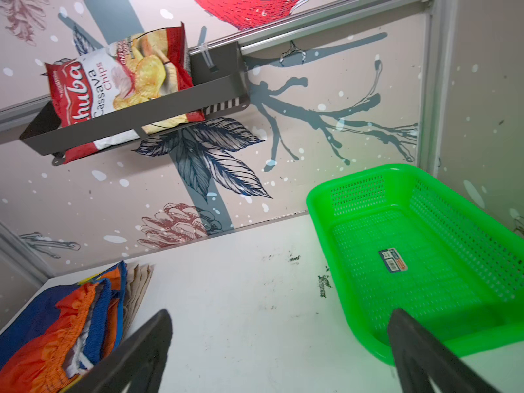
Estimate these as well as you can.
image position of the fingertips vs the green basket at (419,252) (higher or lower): lower
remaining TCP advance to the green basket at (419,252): 272 mm
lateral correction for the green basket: right by 273 mm
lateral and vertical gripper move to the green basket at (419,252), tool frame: right by 273 mm and down by 204 mm
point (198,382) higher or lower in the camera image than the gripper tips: lower
